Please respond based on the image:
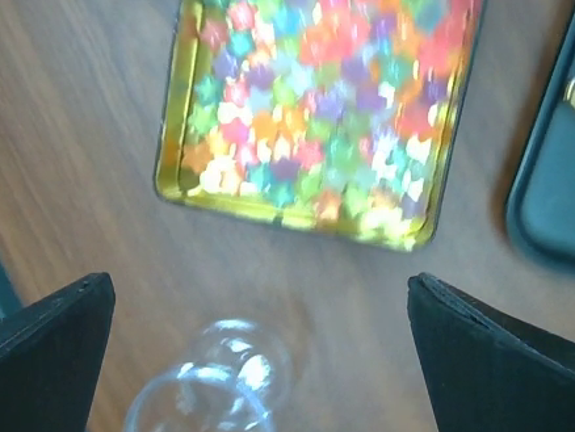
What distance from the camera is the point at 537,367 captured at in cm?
8.2

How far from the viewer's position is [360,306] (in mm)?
357

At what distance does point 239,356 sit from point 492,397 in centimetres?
29.5

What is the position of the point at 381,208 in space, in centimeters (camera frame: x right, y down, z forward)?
(6.0, -0.5, 33.7)

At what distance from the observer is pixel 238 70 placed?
13.39 inches

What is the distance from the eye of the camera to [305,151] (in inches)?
13.33

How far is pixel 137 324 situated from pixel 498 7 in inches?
12.84

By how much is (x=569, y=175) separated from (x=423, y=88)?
4.22 inches

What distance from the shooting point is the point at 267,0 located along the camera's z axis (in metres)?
0.332

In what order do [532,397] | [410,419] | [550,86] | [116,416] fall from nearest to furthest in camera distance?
[532,397]
[550,86]
[410,419]
[116,416]

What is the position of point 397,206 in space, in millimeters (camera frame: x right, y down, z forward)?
(70, -6, 337)

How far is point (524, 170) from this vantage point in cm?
33.1

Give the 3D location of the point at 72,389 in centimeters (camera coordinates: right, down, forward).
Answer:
(-5.0, 4.0, 11.7)

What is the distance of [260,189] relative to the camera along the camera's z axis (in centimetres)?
34.6

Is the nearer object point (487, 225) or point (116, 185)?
point (487, 225)

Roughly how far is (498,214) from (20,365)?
30.9 cm

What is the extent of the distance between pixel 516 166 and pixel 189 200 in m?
0.209

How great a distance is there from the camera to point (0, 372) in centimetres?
8.6

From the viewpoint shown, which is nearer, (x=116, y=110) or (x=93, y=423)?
(x=116, y=110)

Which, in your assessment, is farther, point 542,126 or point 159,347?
point 159,347

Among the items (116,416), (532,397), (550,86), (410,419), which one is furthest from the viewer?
(116,416)

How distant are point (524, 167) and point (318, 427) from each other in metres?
0.226

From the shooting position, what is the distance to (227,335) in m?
0.371
